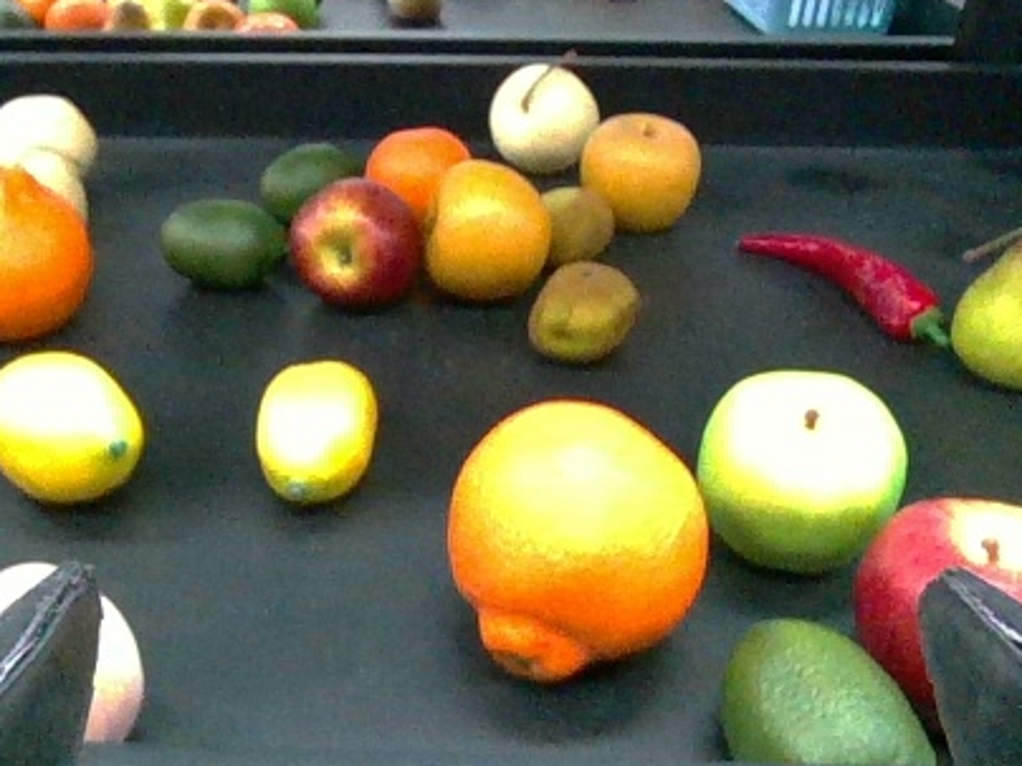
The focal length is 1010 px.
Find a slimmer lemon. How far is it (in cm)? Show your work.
Location: (317, 428)
Endpoints: (254, 433), (378, 433)
Apparent size = 378 - 254 = 124 px
True size: about 6.0 cm
Depth = focal length * true size / apparent size = 1010 * 6.0 / 124 = 48.9 cm
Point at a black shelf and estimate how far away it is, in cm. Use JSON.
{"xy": [368, 620], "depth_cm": 41.6}
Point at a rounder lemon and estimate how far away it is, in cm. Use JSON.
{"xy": [56, 428], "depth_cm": 45.3}
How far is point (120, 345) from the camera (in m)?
0.620
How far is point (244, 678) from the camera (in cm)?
39.1
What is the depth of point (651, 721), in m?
0.363
